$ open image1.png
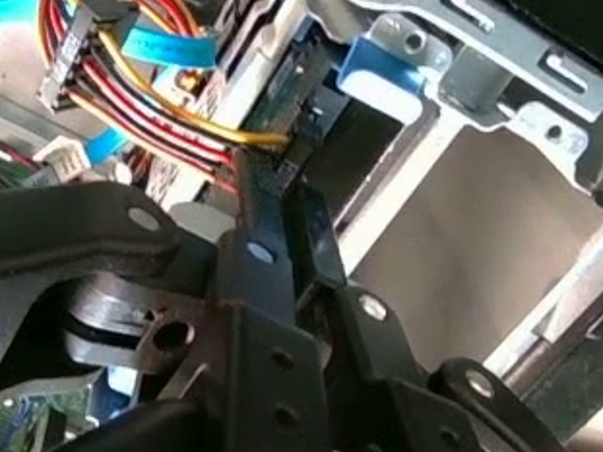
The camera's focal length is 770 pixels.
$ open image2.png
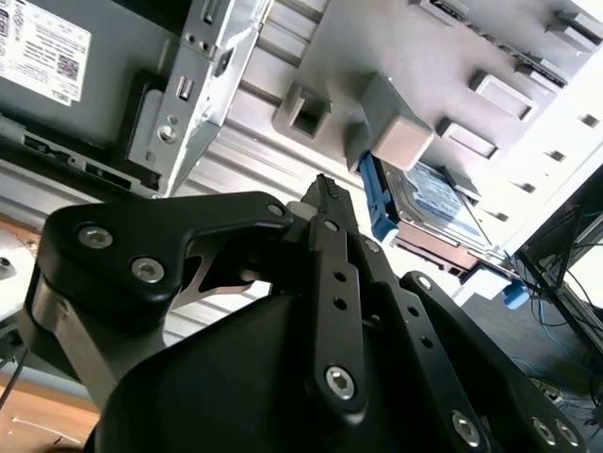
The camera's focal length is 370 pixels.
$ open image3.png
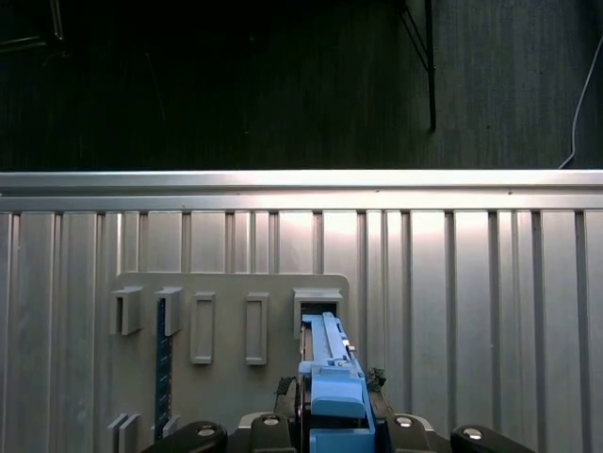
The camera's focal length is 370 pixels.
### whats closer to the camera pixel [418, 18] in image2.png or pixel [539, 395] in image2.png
Pixel [539, 395] in image2.png

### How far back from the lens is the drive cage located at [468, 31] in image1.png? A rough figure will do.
140 mm

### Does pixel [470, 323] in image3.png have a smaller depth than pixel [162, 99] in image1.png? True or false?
False

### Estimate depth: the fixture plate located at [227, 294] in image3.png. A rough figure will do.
320 mm

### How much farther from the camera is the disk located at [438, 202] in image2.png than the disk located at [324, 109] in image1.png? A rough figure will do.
126 mm

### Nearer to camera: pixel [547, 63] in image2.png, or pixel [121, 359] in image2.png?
Pixel [121, 359] in image2.png

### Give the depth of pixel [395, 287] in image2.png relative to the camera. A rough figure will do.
102 mm

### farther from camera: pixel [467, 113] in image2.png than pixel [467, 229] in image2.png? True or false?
True

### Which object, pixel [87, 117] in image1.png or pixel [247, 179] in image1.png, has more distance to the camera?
Pixel [87, 117] in image1.png

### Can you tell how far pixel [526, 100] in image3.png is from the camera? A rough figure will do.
1073 mm

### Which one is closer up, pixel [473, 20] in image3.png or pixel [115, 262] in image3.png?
Pixel [115, 262] in image3.png

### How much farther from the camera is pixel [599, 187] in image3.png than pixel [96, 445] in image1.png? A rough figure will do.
259 mm

